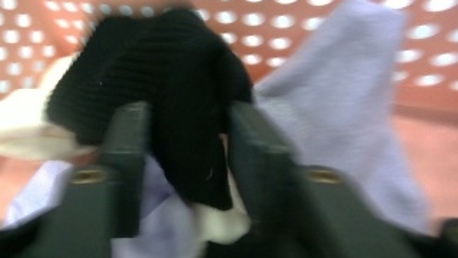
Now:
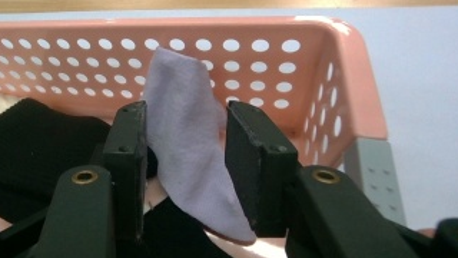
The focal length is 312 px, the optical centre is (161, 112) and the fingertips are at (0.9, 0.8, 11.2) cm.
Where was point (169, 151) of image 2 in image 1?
[328, 132]
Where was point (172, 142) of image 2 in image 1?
[339, 121]
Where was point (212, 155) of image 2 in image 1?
[379, 139]
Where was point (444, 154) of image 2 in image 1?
out of view
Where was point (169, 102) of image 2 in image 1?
[341, 70]
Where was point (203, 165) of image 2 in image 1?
[373, 151]
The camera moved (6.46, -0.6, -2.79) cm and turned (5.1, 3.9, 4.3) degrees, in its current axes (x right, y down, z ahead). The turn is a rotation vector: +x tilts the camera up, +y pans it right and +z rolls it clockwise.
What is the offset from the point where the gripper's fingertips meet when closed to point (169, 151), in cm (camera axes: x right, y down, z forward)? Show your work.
Match in image 1: (328, 132)
Lens distortion: small
With the camera's turn undone = (328, 132) rotated by (-5.1, -3.9, -4.3) degrees = (305, 147)
Shift in x = 305 - 169 = 136 px
Pixels from centre = 305 - 161 = 144 px
Depth = (focal length * move right - pixels from centre * move ahead) / shift = (312 * 6.46 - 144 * (-2.79)) / 136 = (2015.52 - (-401.76)) / 136 = 2417.28 / 136 = 17.8 cm
Right of the camera = (x - centre x) * depth / focal length = (169 - 161) * 17.8 / 312 = 0.5 cm
Down from the camera = (y - centre y) * depth / focal length = (151 - 112) * 17.8 / 312 = 2.2 cm
From the fingertips = (right, down, depth) - fingertips = (0.5, 2.2, 17.8) - (0.9, 0.8, 11.2) = (-0.4, 1.4, 6.6) cm
Would the fingertips close on that exact spot? no
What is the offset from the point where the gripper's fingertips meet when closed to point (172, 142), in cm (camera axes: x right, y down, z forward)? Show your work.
Match in image 1: (339, 121)
Lens distortion: small
With the camera's turn undone = (339, 121) rotated by (-5.1, -3.9, -4.3) degrees = (314, 136)
Shift in x = 314 - 172 = 142 px
Pixels from centre = 314 - 161 = 153 px
Depth = (focal length * move right - pixels from centre * move ahead) / shift = (312 * 6.46 - 153 * (-2.79)) / 142 = (2015.52 - (-426.87)) / 142 = 2442.39 / 142 = 17.2 cm
Right of the camera = (x - centre x) * depth / focal length = (172 - 161) * 17.2 / 312 = 0.6 cm
Down from the camera = (y - centre y) * depth / focal length = (142 - 112) * 17.2 / 312 = 1.7 cm
From the fingertips = (right, down, depth) - fingertips = (0.6, 1.7, 17.2) - (0.9, 0.8, 11.2) = (-0.3, 0.9, 6.0) cm
Would the fingertips close on that exact spot? no
